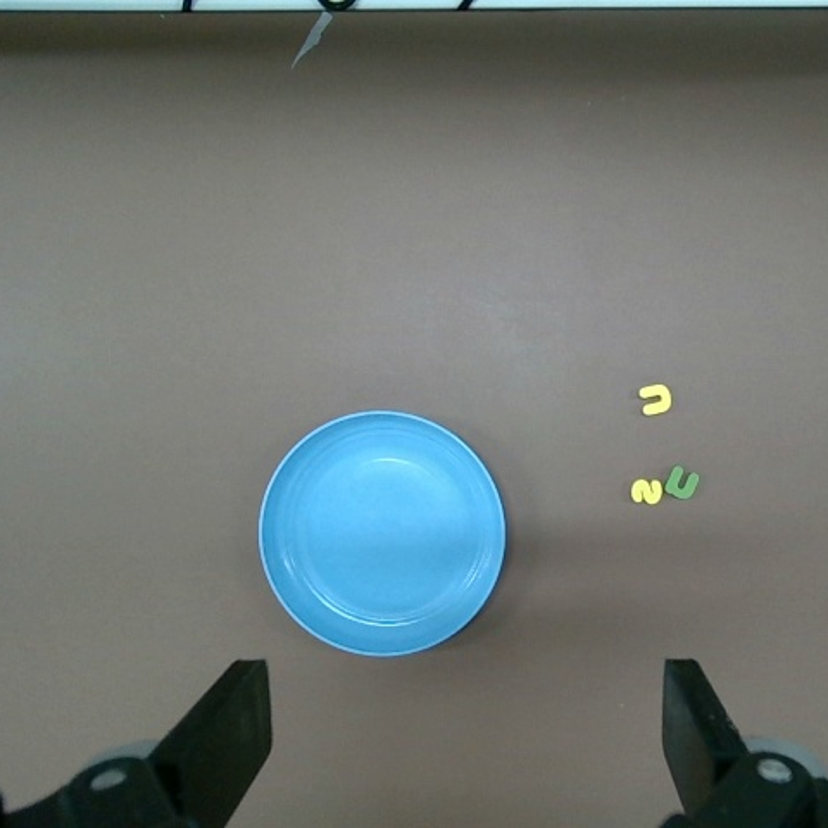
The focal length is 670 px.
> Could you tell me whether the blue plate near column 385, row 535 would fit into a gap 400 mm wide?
yes
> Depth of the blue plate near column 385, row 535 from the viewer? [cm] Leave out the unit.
55.6
